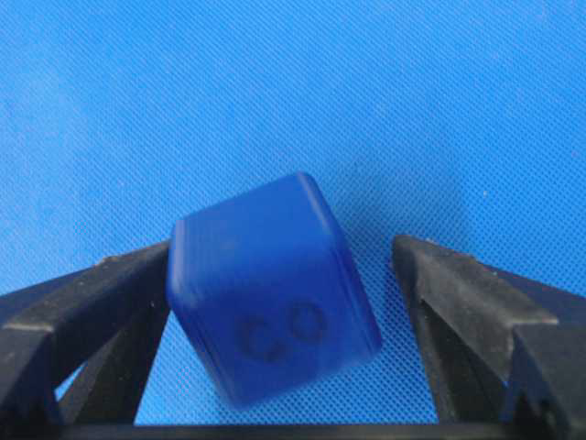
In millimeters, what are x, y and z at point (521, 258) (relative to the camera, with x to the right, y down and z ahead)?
(68, 9, 175)

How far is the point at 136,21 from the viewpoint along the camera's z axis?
0.651 feet

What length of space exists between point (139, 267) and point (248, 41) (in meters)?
0.098

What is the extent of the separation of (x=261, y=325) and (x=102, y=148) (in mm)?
99

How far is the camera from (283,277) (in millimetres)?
121

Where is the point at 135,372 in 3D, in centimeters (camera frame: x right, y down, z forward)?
(-3.3, 3.1, 12.6)

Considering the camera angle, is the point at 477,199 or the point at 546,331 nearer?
the point at 546,331

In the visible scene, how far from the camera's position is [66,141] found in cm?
19.4

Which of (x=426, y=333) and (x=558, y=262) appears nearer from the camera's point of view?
(x=426, y=333)

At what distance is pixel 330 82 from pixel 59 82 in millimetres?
90

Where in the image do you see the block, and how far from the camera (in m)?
[271,284], 0.122 m

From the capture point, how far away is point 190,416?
176mm

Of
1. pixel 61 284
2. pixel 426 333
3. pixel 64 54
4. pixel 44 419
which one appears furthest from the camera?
pixel 64 54

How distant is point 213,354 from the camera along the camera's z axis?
12.5 cm

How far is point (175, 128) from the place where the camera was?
0.627 feet

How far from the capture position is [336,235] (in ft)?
0.407

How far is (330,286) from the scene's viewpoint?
0.124 m

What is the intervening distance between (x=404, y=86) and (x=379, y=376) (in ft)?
0.291
